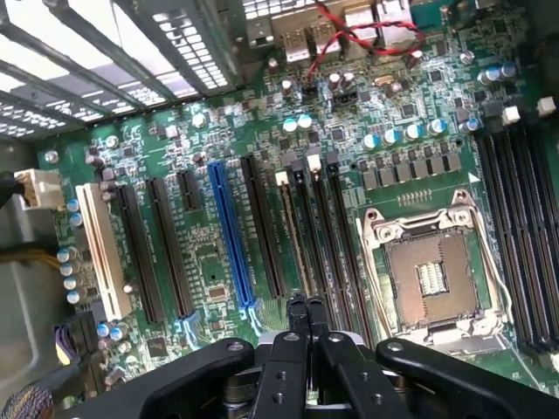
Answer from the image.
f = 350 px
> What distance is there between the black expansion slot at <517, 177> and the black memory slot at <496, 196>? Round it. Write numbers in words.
Two centimetres.
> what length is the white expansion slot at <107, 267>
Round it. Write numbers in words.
Nine centimetres.
